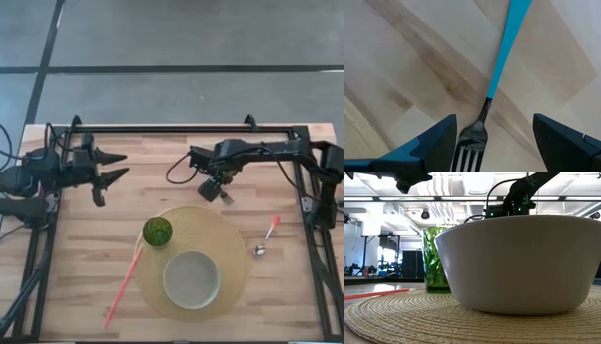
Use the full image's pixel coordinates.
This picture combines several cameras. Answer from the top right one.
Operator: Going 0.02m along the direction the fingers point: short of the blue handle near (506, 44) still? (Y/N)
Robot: Y
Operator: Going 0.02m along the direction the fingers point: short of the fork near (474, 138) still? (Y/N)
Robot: Y
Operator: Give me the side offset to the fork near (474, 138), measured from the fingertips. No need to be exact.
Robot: Left: 0.02m
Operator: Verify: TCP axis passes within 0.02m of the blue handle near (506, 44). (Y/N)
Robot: N
